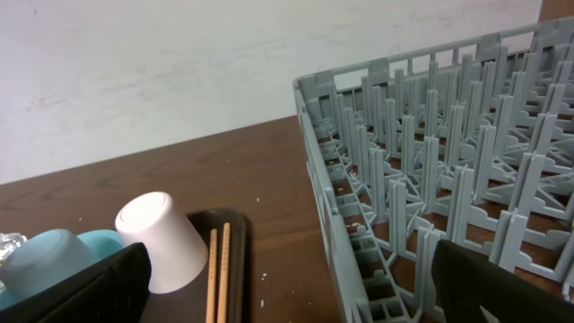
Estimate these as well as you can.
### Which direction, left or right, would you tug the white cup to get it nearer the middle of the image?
right

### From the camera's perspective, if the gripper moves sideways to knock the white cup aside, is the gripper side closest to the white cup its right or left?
left

